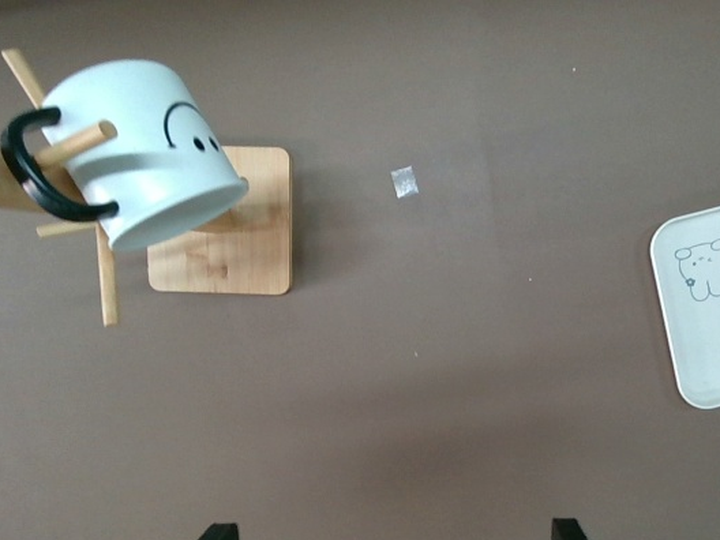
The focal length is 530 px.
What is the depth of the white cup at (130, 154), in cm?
33.1
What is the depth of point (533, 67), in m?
0.565
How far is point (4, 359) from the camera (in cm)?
62.0
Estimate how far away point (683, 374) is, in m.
0.598
